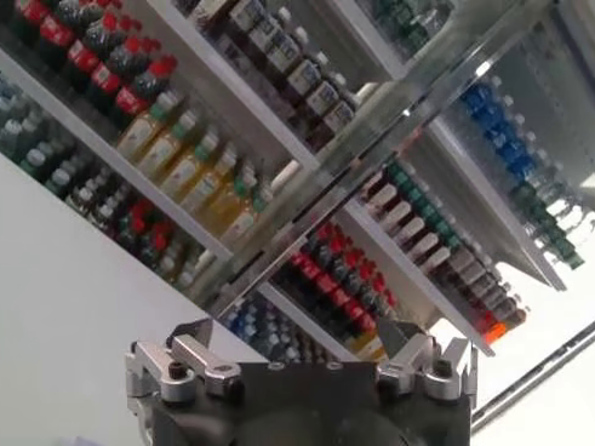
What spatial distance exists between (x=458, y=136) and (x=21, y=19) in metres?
1.20

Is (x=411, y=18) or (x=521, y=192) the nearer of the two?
(x=411, y=18)

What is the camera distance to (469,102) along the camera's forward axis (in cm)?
122.6

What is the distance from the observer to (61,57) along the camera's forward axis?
92.7cm

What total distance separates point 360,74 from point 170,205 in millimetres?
719

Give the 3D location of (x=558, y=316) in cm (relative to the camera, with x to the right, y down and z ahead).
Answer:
(91.5, 33.1, 145.1)

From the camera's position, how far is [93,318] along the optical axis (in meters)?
0.42

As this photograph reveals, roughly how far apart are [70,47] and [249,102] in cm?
44.4

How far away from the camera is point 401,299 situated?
1741 millimetres

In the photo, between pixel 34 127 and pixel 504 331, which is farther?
pixel 504 331

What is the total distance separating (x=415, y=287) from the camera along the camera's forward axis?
1.73 metres

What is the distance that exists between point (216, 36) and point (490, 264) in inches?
43.87

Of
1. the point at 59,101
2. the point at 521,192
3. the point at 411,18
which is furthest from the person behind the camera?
the point at 521,192

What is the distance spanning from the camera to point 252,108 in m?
1.05

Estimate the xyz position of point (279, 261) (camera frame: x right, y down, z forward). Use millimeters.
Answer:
(-51, 102, 1070)

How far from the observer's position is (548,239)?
1.42 metres

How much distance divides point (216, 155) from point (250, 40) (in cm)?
30.8

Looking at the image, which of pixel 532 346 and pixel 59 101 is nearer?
pixel 59 101

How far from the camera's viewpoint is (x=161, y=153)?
1033 millimetres

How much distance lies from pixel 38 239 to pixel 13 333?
13.9cm

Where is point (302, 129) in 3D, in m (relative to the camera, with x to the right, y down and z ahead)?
(0.012, -0.266, 1.143)

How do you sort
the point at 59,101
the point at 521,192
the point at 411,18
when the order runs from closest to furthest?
the point at 59,101 < the point at 411,18 < the point at 521,192

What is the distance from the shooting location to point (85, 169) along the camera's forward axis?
1.15 m
